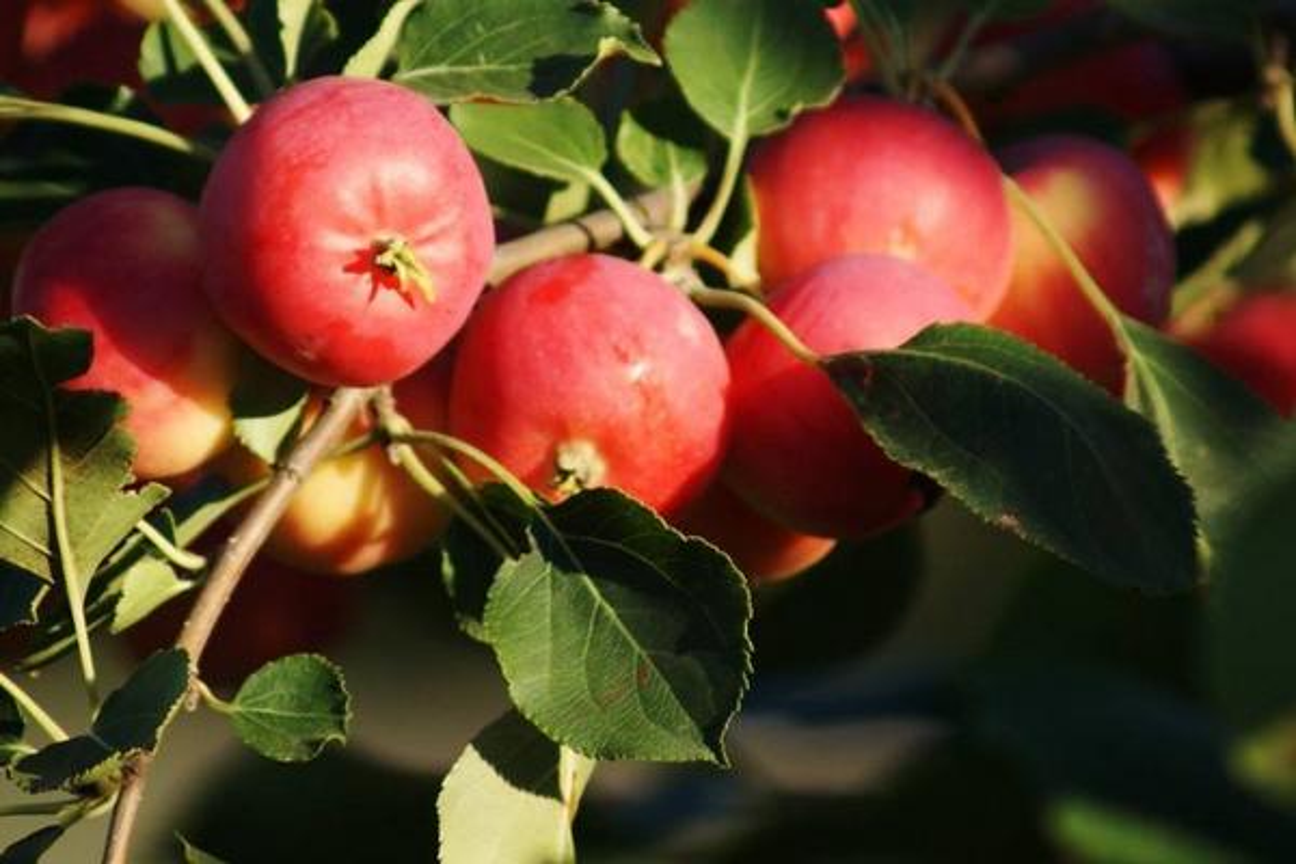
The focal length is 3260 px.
distance camera the green leaf at <1029, 450>
Use inches. -> 18.7 inches.
how far away is the ripe red apple at <346, 232> from the camera in this shot
Use inches. -> 18.0 inches.
What is the depth value of the tree branch at <577, 234>? Use inches. -> 20.3 inches.
Determine the distance from the tree branch at <577, 234> to the ripe red apple at <346, 232>. Use inches. -> 2.6 inches.
In terms of depth, which comes first from the camera: the spot at <409, 595> or the apple stem at <428, 478>? -> The apple stem at <428, 478>.
